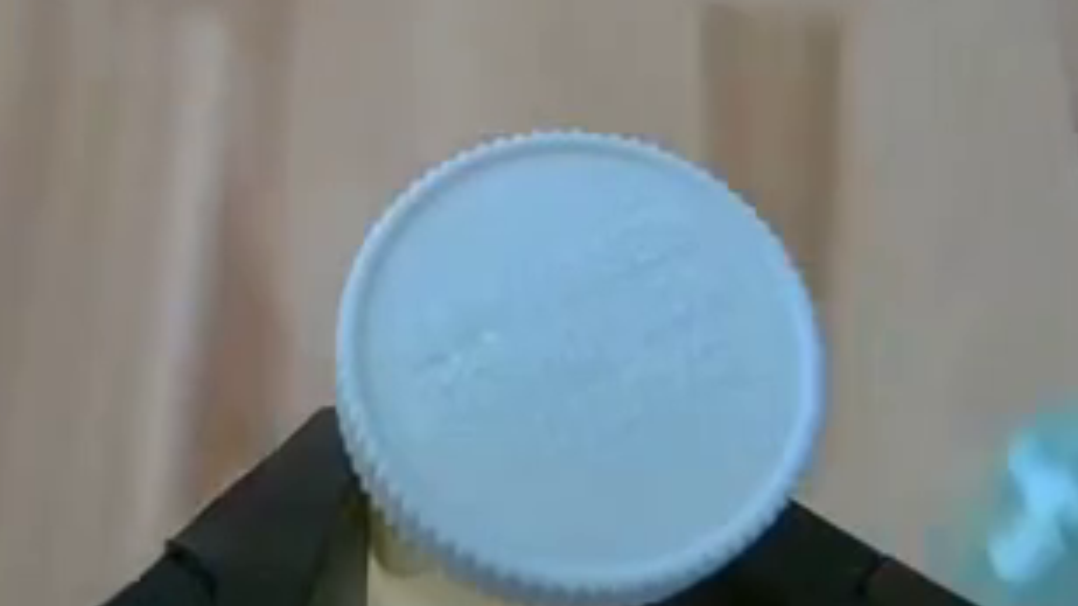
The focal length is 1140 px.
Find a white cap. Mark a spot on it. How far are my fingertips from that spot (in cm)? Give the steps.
Where the fingertips would meet: pixel (504, 467), depth ≈ 11.0 cm
White cap: pixel (582, 380), depth ≈ 6.7 cm
Ahead = object depth - fingertip depth = 6.7 - 11.0 = -4.3 cm
Right of the fingertips ≈ 0.1 cm
Down from the fingertips ≈ -1.3 cm
Total distance = √(ahead² + right² + down²) = √((-4.3)² + 0.1² + (-1.3)²) = 4.5 cm
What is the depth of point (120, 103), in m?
0.21
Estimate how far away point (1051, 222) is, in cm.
22.9
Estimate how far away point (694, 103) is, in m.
0.23
